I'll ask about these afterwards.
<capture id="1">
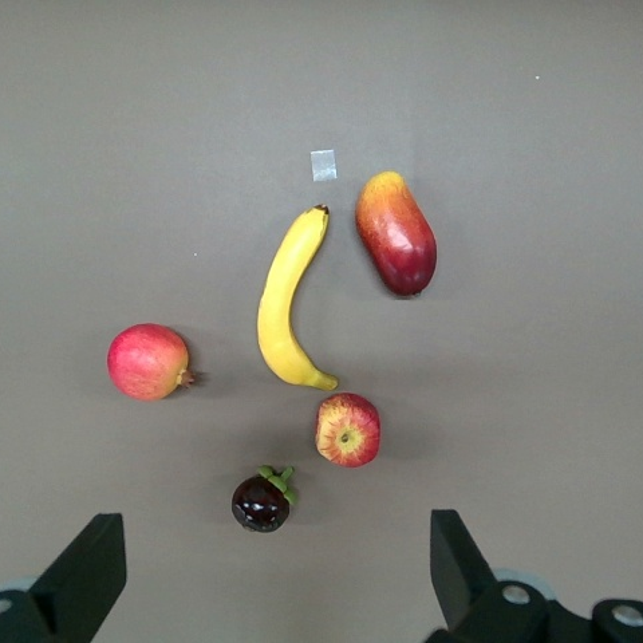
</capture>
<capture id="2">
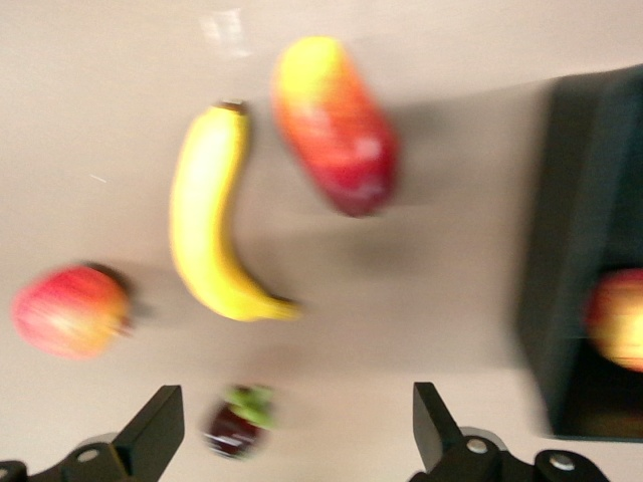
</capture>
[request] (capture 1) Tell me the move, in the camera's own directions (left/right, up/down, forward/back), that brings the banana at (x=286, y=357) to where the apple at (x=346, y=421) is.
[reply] 0.059 m right, 0.061 m down and 0.017 m back
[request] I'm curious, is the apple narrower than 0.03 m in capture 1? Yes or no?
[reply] no
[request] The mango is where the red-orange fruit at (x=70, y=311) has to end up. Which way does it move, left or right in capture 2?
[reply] right
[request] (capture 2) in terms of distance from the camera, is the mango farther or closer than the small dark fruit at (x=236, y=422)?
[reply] closer
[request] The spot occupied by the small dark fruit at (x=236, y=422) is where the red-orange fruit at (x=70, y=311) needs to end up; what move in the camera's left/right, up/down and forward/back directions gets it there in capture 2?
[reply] 0.120 m right, 0.120 m down and 0.067 m forward
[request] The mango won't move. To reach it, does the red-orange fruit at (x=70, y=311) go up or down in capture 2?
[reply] up
